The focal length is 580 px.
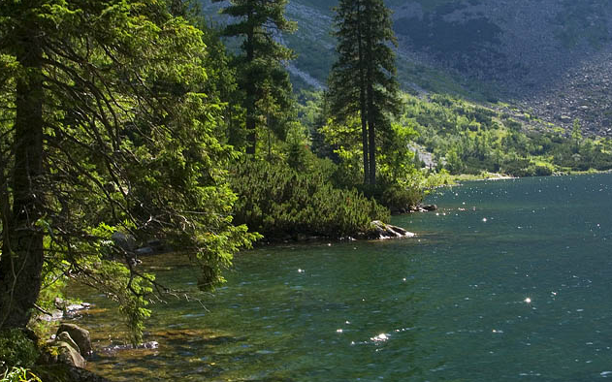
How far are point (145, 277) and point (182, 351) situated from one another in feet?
14.9

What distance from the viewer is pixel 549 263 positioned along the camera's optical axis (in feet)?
86.2

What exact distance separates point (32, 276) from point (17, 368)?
1821 millimetres

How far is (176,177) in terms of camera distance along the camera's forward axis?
9741 mm

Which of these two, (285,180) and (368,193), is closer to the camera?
(285,180)

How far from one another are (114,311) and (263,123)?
3323cm

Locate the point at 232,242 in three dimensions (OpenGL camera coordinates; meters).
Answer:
(-1.34, -0.94, -10.56)

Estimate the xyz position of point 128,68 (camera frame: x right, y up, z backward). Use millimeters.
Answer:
(-2885, 1994, -9516)

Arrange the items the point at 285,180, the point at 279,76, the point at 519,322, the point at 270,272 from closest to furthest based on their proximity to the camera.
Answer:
the point at 519,322, the point at 270,272, the point at 285,180, the point at 279,76

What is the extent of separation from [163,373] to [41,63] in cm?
672

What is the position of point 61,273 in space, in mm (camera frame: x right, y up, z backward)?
(-4830, -1641, -11512)

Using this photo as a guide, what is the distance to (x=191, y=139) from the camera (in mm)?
10015

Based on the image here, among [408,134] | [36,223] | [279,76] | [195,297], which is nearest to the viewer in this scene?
[36,223]

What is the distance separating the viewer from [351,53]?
51.7 m

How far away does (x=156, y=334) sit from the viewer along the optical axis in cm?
1524

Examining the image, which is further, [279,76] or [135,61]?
[279,76]

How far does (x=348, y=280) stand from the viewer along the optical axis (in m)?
22.7

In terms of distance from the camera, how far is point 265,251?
3067cm

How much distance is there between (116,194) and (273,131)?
4231 centimetres

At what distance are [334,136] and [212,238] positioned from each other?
157ft

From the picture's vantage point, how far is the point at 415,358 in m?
13.4

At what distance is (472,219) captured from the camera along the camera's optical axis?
46.2 m

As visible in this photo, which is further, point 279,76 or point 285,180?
point 279,76
